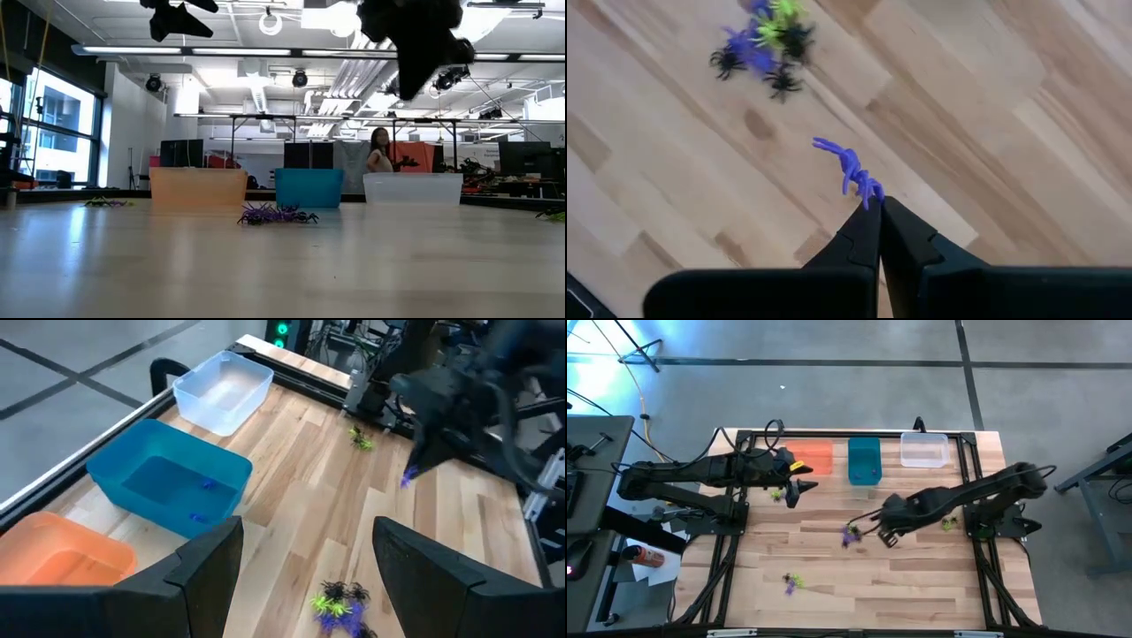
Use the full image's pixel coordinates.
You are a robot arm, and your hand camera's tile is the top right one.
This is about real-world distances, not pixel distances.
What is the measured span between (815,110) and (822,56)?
44mm

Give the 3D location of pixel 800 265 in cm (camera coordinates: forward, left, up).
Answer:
(26.3, 5.1, -9.8)

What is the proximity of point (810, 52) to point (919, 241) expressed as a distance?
0.688 ft

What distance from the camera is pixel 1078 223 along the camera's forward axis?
233mm

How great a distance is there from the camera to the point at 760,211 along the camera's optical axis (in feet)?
0.86

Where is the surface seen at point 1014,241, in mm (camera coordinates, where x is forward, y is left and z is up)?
(241, -135, -70)

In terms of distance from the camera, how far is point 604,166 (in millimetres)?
272

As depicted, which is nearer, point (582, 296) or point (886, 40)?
point (886, 40)

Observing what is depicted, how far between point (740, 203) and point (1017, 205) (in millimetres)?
242

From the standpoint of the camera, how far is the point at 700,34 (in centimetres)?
24.7

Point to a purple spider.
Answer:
(851,169)

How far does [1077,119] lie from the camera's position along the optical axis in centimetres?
22.5

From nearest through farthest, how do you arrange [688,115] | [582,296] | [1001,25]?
1. [1001,25]
2. [688,115]
3. [582,296]

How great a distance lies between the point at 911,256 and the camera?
0.210 feet

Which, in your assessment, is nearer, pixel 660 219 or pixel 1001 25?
pixel 1001 25

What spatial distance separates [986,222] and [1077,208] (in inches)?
2.85

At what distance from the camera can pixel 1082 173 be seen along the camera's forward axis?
9.01 inches

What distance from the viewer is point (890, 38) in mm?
233
